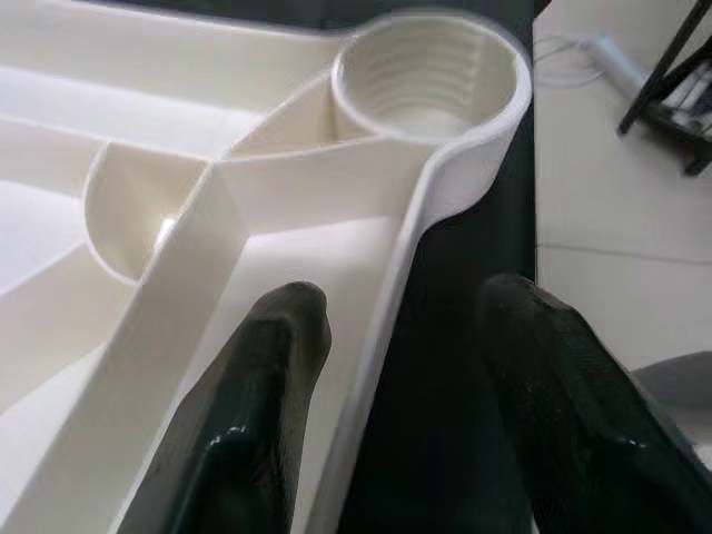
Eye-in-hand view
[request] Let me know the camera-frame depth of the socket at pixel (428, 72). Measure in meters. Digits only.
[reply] 0.163
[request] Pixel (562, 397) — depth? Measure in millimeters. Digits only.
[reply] 63
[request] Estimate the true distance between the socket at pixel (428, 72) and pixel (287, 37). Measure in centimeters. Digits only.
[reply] 5.3
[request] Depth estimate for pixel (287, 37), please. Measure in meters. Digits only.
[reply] 0.166
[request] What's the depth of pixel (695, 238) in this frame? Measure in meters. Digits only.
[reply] 0.887
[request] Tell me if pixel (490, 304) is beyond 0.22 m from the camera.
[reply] no
